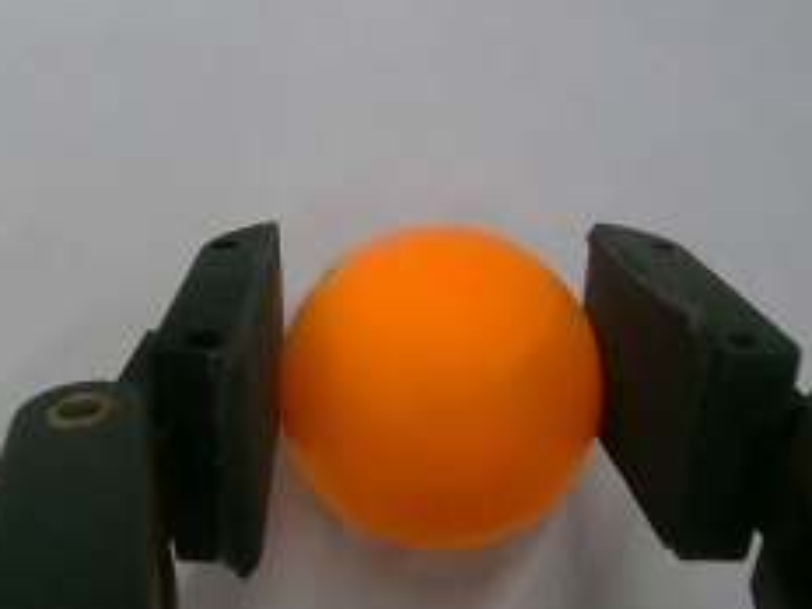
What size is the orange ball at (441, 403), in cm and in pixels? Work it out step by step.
Actual span ≈ 4.0 cm
Edge pixels: (441, 225), (441, 547)
Span in the image = 547 − 225 = 322 px
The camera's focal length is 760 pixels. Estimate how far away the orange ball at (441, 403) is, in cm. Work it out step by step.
Distance from the camera = focal length × actual span ÷ span in the image = 760 × 4.0 ÷ 322 = 9.4 cm
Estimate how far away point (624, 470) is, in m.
0.097
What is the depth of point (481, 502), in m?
0.088
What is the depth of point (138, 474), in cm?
6.8
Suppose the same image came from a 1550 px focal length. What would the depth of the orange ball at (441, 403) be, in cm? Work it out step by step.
Distance from the camera = focal length × actual span ÷ span in the image = 1550 × 4.0 ÷ 322 = 19.3 cm
